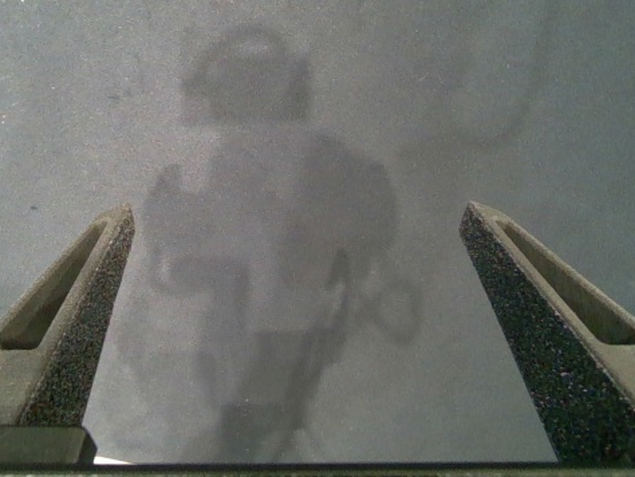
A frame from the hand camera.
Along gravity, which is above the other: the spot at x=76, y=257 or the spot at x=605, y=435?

spot at x=605, y=435

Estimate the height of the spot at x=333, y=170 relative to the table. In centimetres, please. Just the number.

0.0

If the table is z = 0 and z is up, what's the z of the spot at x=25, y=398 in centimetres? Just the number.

16.2

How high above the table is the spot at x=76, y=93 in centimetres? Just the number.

0.0

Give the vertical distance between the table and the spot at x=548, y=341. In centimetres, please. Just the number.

14.7

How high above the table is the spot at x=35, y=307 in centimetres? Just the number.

14.0

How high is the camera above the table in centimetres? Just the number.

21.9

